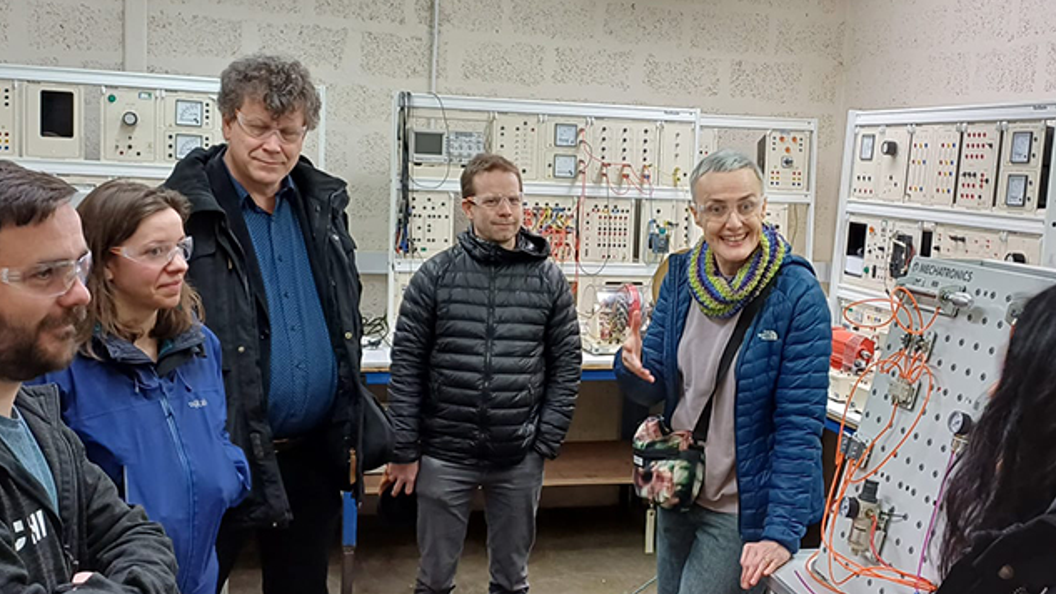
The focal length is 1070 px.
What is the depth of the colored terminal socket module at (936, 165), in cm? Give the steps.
Edge pixels: (937, 124), (929, 204)
Actual size: about 29.0 cm
Apparent size = sqrt((937 - 929)^2 + (204 - 124)^2) = 80 px
Distance from the camera = focal length * actual size / apparent size = 1070 * 29.0 / 80 = 387.9 cm
